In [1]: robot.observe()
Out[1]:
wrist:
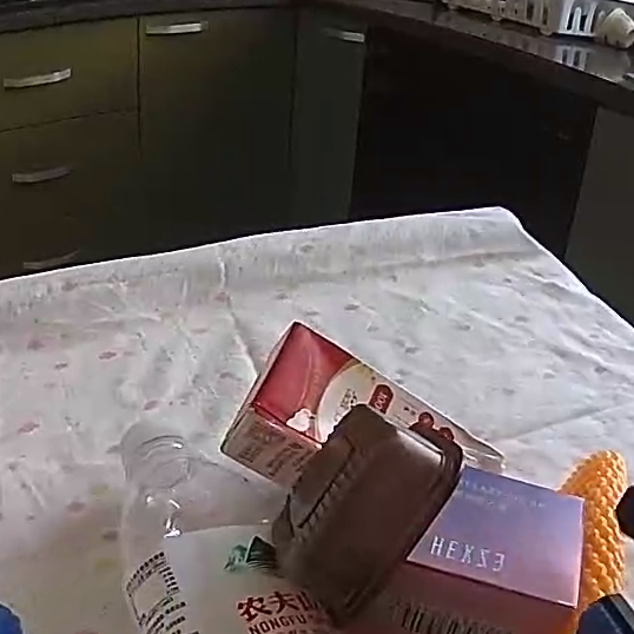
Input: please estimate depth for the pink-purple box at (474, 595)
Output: 0.217 metres
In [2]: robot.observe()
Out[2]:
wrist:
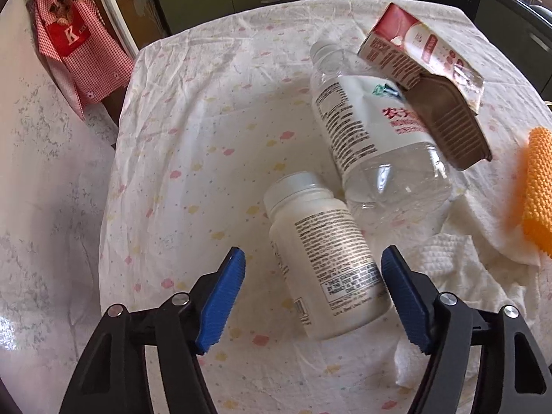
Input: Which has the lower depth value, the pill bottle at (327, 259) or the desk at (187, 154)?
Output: The pill bottle
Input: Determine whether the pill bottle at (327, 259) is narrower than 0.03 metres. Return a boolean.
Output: False
